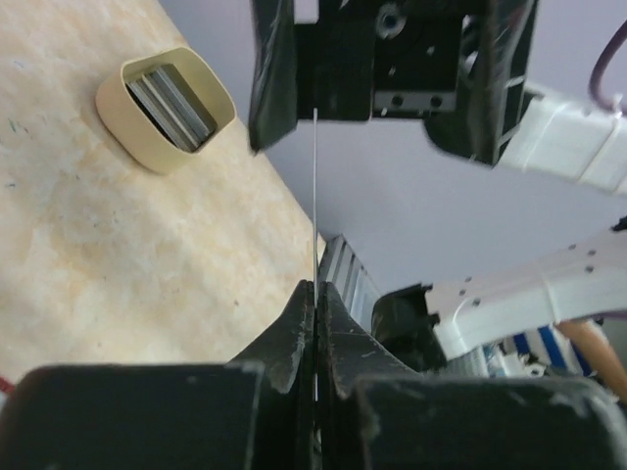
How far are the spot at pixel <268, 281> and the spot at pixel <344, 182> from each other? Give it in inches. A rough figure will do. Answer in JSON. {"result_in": 12}
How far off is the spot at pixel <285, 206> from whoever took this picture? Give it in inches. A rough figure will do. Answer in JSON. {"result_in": 25}
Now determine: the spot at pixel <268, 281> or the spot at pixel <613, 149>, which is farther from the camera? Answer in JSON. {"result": "spot at pixel <268, 281>"}
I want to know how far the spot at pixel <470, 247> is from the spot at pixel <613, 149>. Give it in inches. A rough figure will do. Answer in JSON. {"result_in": 18}
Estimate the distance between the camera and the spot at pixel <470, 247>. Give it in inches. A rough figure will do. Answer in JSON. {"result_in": 29}
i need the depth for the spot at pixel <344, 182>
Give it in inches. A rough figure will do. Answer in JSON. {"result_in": 29}
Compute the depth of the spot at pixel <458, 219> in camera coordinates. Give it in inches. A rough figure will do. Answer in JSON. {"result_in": 29}
